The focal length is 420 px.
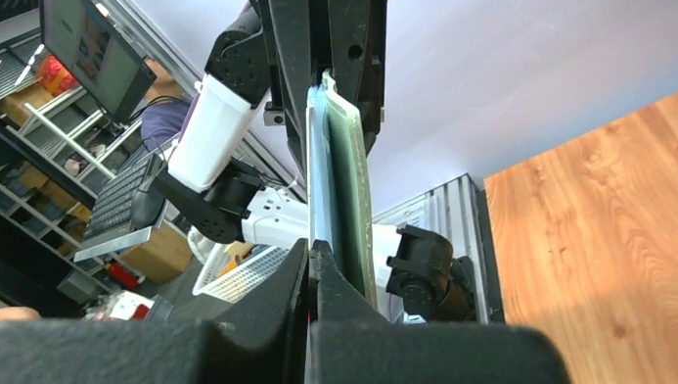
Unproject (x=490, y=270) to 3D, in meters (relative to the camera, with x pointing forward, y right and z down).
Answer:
(0.612, 0.219, 0.114)

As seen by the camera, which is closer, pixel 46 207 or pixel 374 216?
pixel 374 216

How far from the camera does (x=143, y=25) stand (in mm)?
698

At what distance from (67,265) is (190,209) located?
175.71 inches

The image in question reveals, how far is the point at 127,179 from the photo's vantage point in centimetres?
76.1

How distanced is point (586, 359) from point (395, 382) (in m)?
0.499

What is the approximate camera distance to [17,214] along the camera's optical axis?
3946 mm

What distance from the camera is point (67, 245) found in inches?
167.34

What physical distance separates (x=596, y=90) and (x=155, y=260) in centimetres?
409.1

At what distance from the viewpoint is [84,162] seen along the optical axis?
4038 millimetres

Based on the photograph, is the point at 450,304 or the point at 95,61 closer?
the point at 450,304

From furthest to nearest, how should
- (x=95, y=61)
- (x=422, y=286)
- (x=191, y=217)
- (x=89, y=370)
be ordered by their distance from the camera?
(x=95, y=61), (x=191, y=217), (x=422, y=286), (x=89, y=370)

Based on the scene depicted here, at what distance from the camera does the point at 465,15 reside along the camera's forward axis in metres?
0.623

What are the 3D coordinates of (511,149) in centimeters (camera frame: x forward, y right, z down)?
(74.7, 30.4, -7.5)

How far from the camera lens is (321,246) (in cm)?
13.2

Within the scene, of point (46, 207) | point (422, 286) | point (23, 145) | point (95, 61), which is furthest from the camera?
point (46, 207)

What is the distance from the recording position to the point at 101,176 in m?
4.103

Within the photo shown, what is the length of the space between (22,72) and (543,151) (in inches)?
183.53

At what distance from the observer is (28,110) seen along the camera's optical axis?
369.5 centimetres

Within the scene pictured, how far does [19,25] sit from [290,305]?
5.247 meters

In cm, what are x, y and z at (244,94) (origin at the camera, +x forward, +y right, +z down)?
(37.8, -8.6, -8.8)

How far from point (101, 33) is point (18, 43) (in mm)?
4523

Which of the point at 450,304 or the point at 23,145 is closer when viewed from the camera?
the point at 450,304
